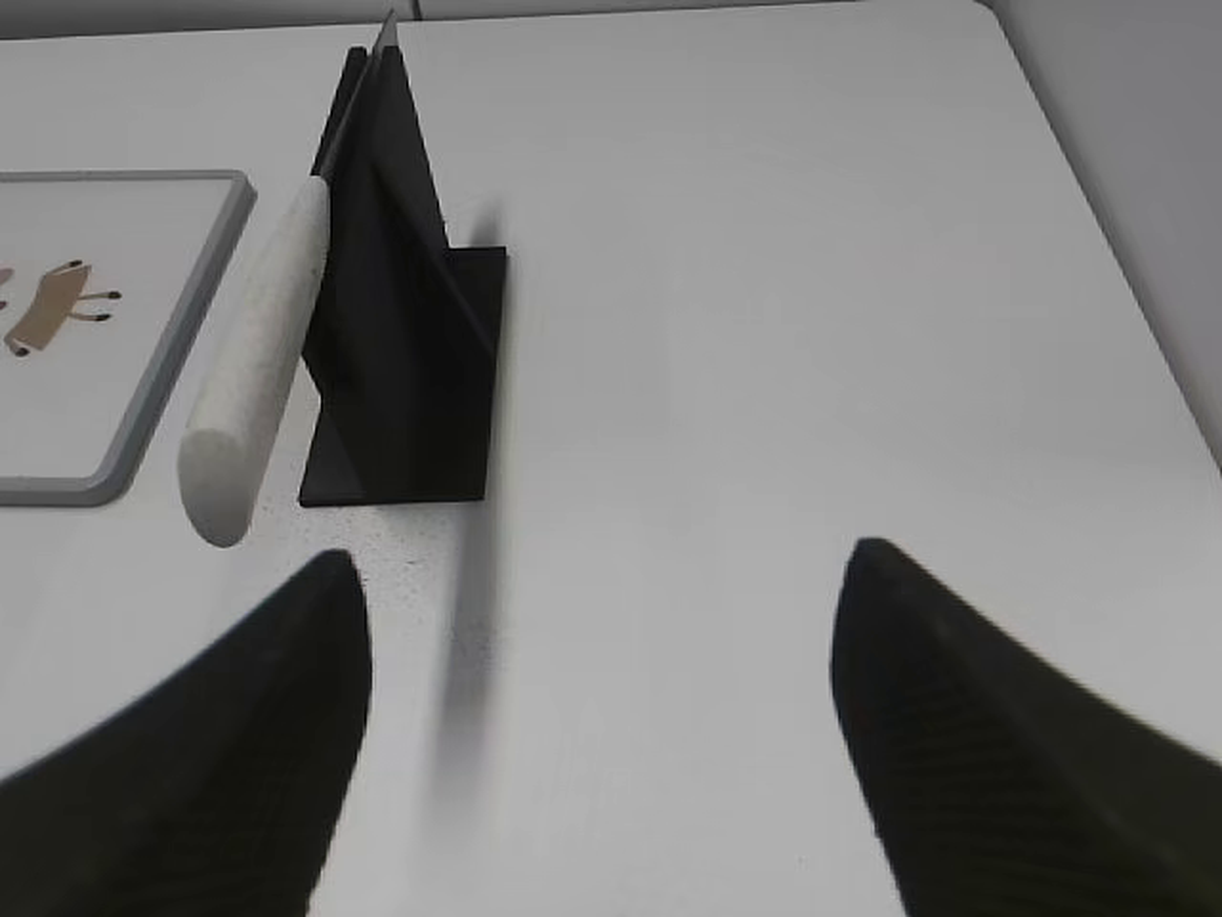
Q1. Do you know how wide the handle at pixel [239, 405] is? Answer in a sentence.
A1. The true width of the handle at pixel [239, 405] is 2 cm.

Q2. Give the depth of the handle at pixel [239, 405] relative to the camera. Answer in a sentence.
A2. The distance from the camera to the handle at pixel [239, 405] is 24 cm.

